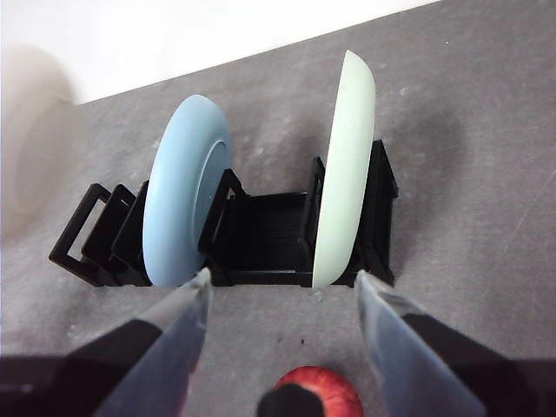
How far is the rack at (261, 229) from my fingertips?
341 mm

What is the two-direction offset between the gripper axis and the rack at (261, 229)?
left: 27 mm, then down: 124 mm

